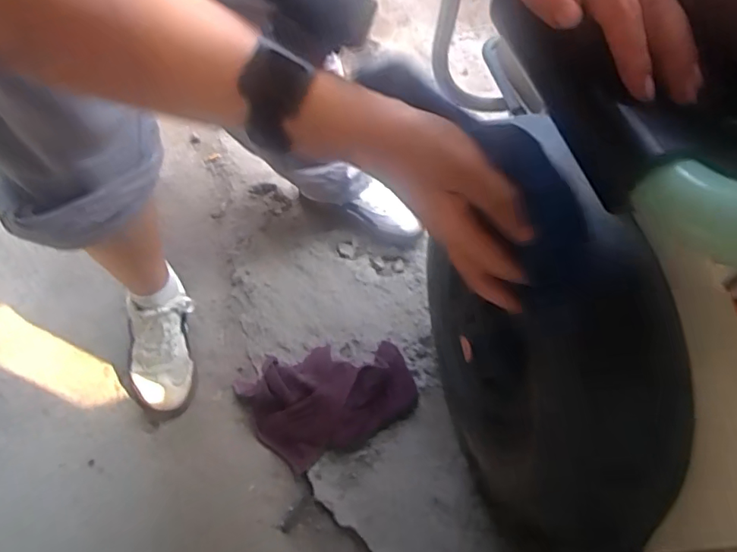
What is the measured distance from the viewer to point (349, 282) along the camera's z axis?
872 millimetres

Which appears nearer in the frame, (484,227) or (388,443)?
(484,227)

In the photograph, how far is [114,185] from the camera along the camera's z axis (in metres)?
0.530

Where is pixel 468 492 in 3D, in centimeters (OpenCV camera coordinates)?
(14.0, 30.3, 71.0)

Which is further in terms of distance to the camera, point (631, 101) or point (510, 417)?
point (510, 417)

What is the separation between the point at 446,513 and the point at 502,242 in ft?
1.747

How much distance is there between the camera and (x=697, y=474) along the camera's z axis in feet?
1.180

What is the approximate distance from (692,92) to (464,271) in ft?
0.490

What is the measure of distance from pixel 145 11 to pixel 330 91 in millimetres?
102

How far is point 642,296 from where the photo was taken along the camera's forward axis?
0.383 metres

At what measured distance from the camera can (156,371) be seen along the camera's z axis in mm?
760

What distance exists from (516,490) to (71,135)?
22.38 inches

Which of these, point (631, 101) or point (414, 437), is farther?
point (414, 437)

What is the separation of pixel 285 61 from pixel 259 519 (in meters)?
0.622

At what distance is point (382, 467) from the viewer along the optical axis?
0.724 m

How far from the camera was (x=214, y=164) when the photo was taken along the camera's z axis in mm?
1035

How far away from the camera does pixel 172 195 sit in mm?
978

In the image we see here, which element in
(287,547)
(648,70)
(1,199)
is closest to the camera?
(648,70)

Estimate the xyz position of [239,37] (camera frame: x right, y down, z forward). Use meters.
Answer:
(-0.071, -0.132, 0.280)

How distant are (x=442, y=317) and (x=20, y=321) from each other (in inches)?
25.72

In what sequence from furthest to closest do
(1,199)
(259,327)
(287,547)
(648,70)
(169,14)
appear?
(259,327)
(287,547)
(1,199)
(169,14)
(648,70)

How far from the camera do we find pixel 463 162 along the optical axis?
0.285m

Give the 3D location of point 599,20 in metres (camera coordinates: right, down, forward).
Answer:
(0.113, -0.124, 0.247)
